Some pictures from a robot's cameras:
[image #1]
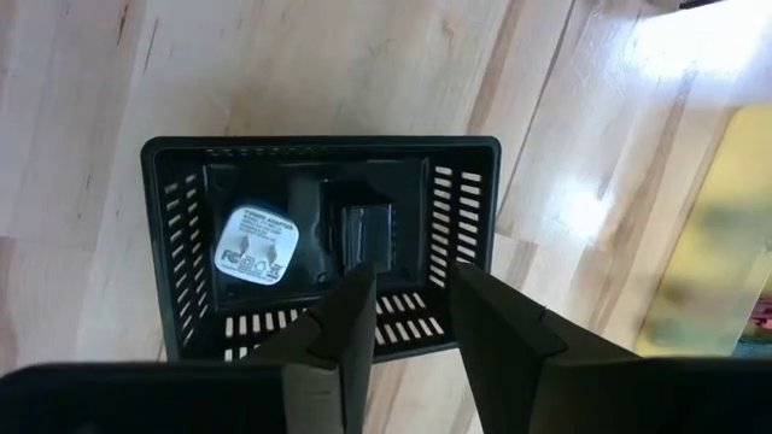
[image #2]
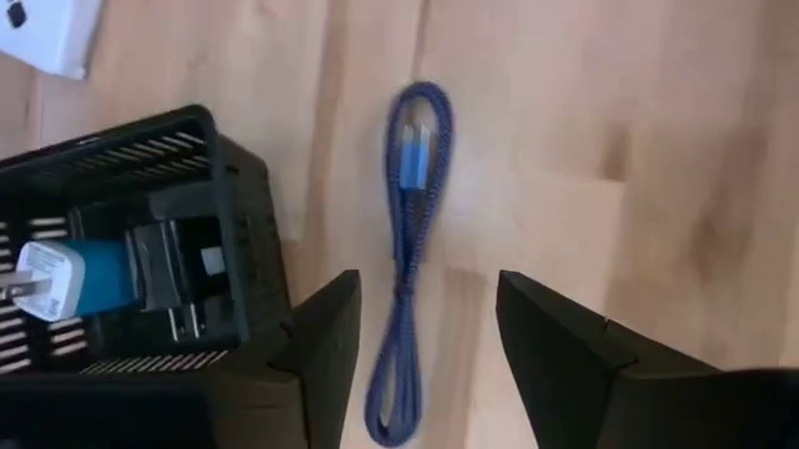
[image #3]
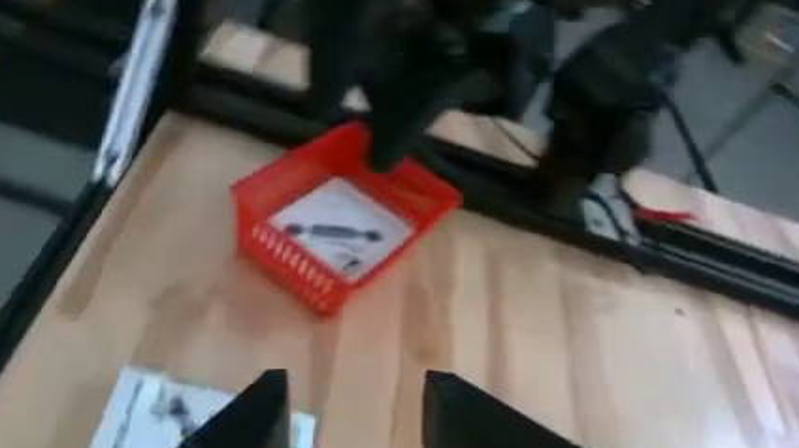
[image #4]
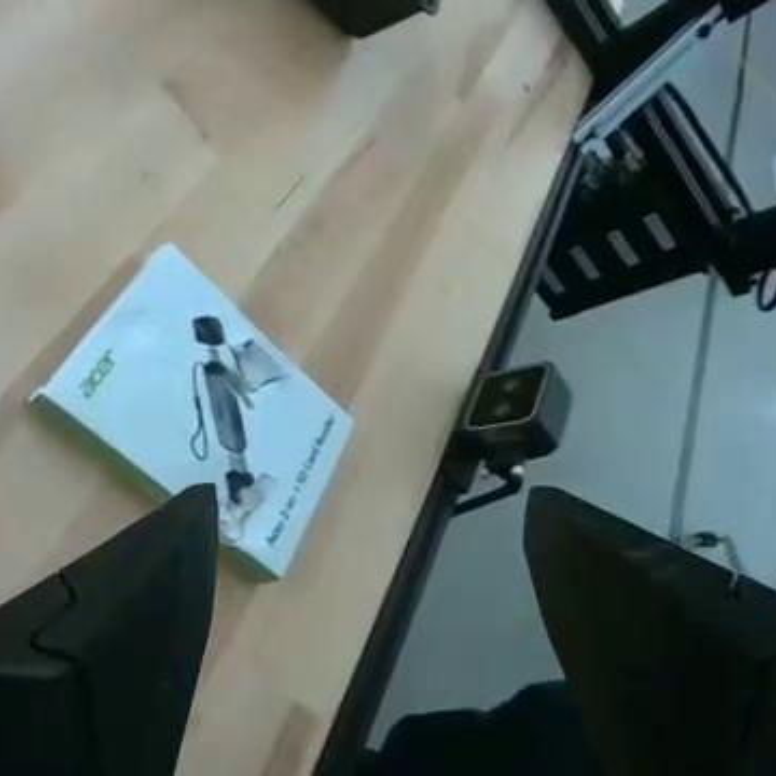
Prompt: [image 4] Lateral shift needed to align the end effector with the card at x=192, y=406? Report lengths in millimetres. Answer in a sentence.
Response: Centering the tool tip on the card at x=192, y=406 calls for a sideways translation of 61 millimeters to the left.

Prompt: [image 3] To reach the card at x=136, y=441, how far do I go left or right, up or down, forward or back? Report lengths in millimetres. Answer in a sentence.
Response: For the jaws to reach the card at x=136, y=441, they need to travel 104 millimeters to the left, 126 millimeters down and 181 millimeters forward.

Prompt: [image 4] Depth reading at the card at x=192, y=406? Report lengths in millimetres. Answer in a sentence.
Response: The range from the camera to the card at x=192, y=406 is 298 millimeters.

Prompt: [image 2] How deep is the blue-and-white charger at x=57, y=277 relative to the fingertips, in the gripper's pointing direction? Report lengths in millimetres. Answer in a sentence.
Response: Along the gripper's pointing direction, the blue-and-white charger at x=57, y=277 lies ahead of the fingertips by 64 millimeters.

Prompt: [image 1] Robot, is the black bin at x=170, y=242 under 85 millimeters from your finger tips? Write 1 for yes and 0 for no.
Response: 0

